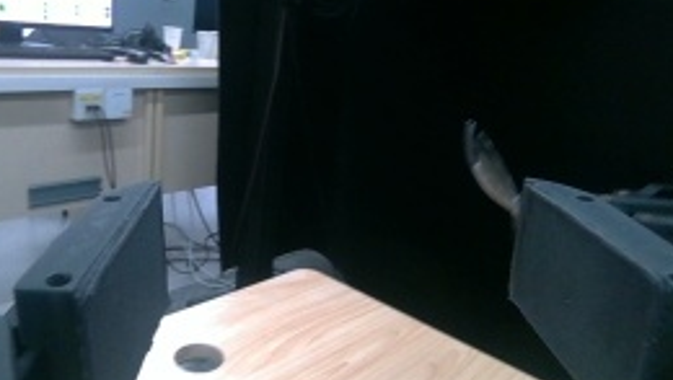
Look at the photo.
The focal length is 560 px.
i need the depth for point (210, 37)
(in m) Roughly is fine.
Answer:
2.1 m
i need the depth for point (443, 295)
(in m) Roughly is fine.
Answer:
1.5 m
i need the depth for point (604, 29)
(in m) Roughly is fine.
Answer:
1.1 m
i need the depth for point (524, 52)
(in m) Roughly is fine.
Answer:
1.2 m
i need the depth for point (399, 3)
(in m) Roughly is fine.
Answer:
1.4 m
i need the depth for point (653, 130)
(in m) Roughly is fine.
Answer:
1.1 m
